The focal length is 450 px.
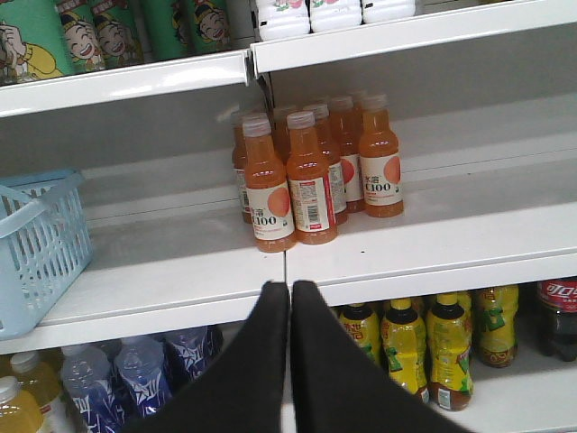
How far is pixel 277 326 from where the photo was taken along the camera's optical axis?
9.2 centimetres

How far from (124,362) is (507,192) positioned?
67.6 cm

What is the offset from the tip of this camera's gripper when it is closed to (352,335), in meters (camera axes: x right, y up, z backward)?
(0.102, -0.177, -0.582)

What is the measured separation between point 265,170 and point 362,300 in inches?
8.86

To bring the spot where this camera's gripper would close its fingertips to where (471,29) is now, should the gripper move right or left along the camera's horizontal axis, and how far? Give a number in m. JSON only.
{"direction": "right", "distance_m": 0.188}

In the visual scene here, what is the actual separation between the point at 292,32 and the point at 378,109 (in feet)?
0.678

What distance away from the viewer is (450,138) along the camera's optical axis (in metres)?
0.857

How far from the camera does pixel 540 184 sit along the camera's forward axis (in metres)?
0.764

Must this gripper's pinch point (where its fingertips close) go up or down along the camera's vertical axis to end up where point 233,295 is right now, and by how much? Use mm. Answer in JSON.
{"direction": "down", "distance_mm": 90}

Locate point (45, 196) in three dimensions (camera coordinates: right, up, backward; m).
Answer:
(-0.322, 0.010, -0.598)

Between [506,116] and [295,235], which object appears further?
[506,116]

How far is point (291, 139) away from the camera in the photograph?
64.8cm

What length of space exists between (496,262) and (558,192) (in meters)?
0.256

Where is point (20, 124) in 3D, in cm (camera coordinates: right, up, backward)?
(-50.4, 14.9, -84.8)

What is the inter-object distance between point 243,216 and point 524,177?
20.07 inches

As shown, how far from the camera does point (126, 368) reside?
69.6 centimetres

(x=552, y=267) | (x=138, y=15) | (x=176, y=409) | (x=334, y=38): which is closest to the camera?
(x=176, y=409)

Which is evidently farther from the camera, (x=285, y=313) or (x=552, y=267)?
(x=552, y=267)

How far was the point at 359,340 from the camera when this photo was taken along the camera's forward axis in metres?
0.703

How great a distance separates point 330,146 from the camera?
26.99 inches

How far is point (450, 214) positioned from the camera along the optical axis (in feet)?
2.321

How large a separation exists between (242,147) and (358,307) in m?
0.316

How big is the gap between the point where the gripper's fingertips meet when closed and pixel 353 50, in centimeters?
40.1

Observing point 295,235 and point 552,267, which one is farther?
point 295,235

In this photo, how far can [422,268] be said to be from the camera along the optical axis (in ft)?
1.866

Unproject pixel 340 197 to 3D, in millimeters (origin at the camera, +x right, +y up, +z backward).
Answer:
(85, 10, -724)

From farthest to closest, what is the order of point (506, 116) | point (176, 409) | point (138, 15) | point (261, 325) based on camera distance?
point (506, 116) > point (138, 15) > point (261, 325) > point (176, 409)
